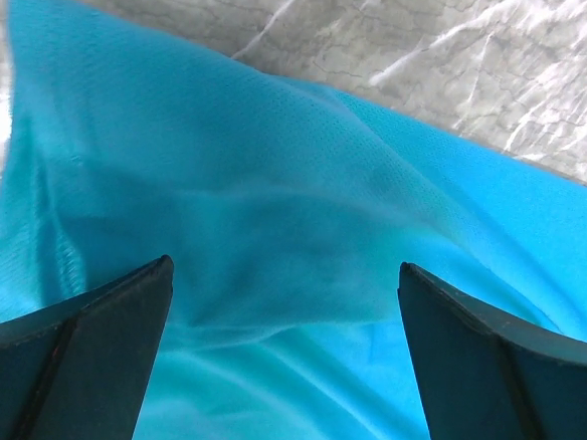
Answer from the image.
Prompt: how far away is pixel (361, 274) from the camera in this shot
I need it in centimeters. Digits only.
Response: 19.5

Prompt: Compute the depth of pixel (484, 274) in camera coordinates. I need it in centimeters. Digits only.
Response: 21.7

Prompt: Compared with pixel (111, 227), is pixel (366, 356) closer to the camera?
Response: No.

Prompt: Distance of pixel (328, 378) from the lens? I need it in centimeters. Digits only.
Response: 22.4

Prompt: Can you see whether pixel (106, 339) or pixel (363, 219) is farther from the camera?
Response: pixel (363, 219)

